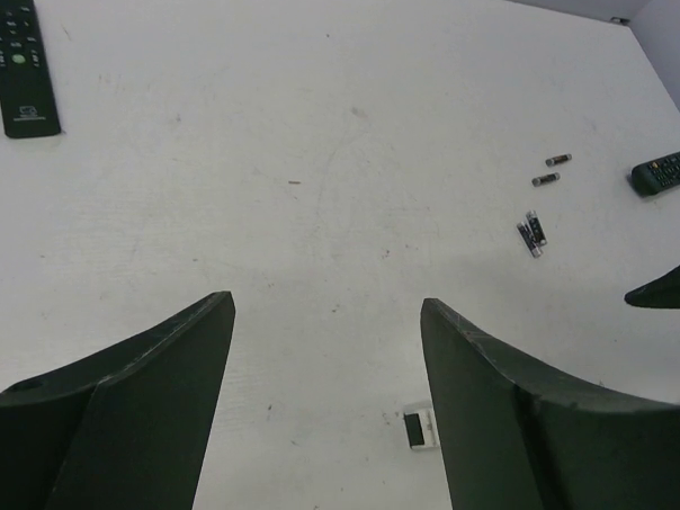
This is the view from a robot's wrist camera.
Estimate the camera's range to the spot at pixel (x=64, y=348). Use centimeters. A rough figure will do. Roughly 31 cm.
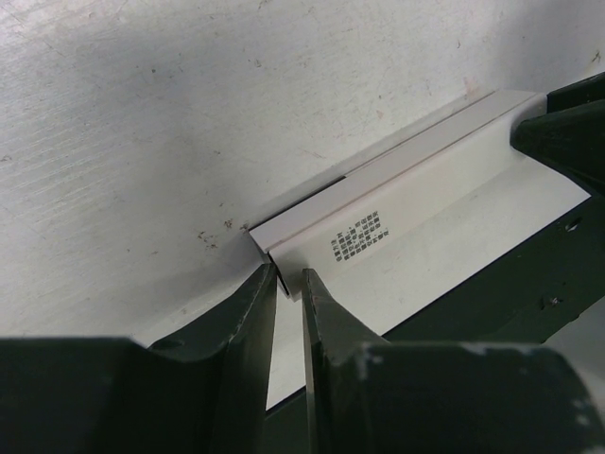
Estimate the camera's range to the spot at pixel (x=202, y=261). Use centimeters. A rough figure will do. Roughly 16 cm.
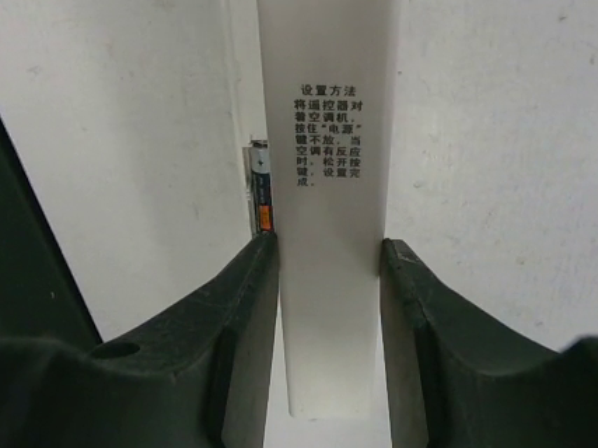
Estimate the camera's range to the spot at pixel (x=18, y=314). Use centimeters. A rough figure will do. Roughly 26 cm.
